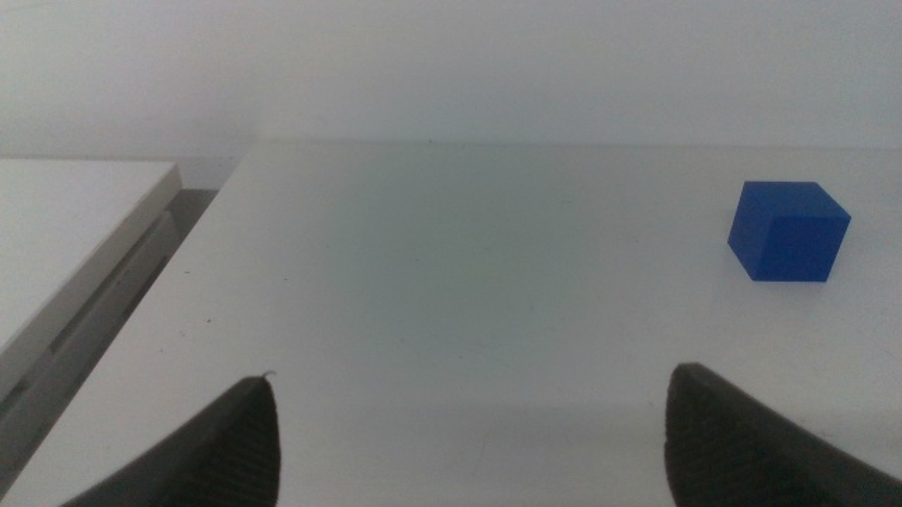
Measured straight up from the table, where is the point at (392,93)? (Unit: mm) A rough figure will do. 51
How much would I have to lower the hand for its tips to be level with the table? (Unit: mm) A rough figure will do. 154
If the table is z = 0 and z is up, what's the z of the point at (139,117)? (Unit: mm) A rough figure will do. 23
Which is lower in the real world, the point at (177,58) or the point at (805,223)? point at (805,223)
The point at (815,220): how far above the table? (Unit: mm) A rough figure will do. 50
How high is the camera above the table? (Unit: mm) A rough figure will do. 245
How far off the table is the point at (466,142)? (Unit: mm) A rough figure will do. 0
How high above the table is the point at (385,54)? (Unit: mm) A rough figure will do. 86
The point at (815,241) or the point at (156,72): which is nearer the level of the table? point at (815,241)
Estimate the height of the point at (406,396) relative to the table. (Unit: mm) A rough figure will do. 0
